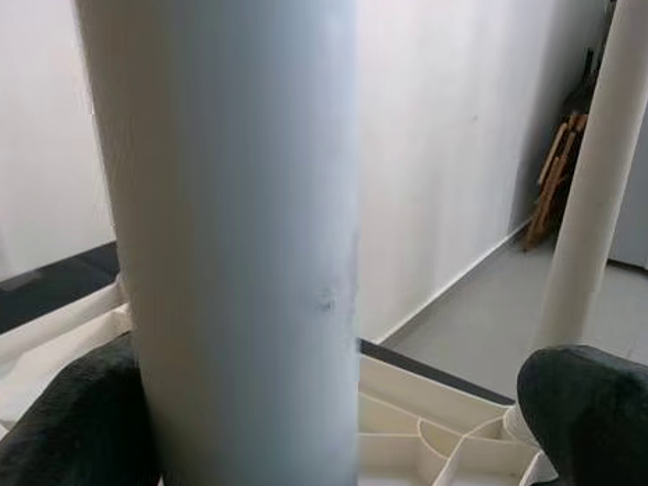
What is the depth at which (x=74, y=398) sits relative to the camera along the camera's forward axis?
0.070m

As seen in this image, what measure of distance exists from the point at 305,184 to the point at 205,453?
36mm

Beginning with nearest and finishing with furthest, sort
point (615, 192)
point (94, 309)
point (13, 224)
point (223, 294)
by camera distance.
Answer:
1. point (223, 294)
2. point (615, 192)
3. point (94, 309)
4. point (13, 224)

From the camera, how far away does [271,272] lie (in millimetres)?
62

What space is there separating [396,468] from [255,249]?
353mm

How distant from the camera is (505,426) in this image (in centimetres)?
38.4

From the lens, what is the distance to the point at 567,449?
0.083 m

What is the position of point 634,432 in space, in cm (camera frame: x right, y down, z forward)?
(3.9, 2.4, 7.0)

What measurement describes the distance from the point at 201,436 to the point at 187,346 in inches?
0.49

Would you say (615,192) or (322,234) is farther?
(615,192)

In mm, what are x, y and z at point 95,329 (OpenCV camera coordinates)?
(-203, 77, 502)

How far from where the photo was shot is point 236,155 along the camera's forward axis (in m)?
0.058

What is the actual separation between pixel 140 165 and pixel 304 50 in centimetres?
2.1

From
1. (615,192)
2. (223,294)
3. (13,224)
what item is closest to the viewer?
(223,294)

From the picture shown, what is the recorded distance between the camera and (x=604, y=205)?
353mm

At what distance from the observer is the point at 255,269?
6.1 cm

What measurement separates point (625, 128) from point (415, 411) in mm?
231

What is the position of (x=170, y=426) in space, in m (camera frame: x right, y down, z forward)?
(-0.019, 0.023, 0.071)

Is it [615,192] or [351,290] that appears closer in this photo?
[351,290]

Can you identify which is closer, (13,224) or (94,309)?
(94,309)

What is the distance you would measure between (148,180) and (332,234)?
0.021 meters

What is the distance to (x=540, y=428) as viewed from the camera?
0.303 feet

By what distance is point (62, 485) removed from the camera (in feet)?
0.199
